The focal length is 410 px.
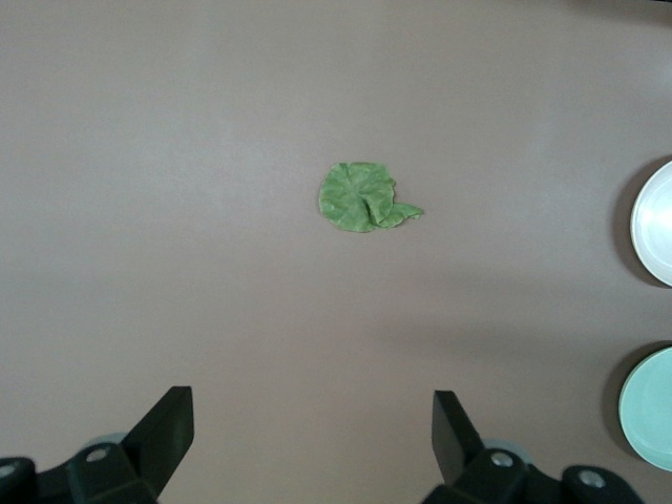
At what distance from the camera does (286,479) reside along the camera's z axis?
662 mm

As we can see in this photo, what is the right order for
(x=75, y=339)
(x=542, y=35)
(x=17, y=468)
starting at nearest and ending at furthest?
(x=17, y=468) < (x=542, y=35) < (x=75, y=339)

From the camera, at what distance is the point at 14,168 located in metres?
0.625

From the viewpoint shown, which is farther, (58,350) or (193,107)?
(58,350)

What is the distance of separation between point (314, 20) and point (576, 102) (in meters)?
0.398

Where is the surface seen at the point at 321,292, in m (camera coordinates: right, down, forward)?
(-0.027, 0.055, 0.627)

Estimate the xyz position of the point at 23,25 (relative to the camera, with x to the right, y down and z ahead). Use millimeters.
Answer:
(-469, -343, 603)

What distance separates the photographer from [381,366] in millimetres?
636

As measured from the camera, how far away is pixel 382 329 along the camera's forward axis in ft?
2.065

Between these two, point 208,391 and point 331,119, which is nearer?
point 331,119

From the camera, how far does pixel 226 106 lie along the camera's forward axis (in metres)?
0.603

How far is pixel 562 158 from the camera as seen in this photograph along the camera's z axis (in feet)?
1.944

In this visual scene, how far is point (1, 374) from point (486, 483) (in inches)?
32.60

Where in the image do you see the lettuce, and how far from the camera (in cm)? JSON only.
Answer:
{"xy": [361, 197], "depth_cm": 60.9}

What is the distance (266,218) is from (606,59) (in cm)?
54.3

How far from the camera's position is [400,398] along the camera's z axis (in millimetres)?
640

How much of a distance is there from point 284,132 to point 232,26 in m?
0.170

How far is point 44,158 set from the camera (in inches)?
24.48
